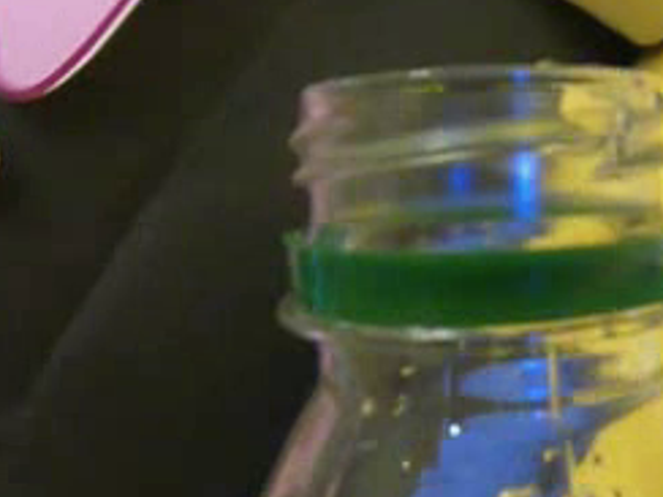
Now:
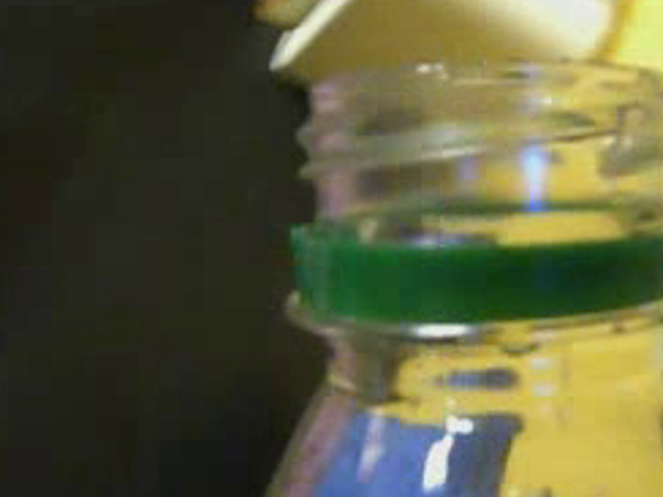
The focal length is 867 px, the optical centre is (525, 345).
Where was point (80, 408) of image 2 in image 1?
[259, 241]
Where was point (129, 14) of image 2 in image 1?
out of view
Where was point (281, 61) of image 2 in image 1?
out of view
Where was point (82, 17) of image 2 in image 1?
out of view
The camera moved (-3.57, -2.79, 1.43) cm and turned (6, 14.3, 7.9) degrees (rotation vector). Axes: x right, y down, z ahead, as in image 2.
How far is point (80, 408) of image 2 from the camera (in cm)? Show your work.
In image 1: (259, 241)
Lens distortion: too large to triangulate
Estimated depth ≈ 40.6 cm
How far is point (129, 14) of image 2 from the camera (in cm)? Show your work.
In image 1: out of view, so can't triangulate
Estimated depth ≈ 46.2 cm
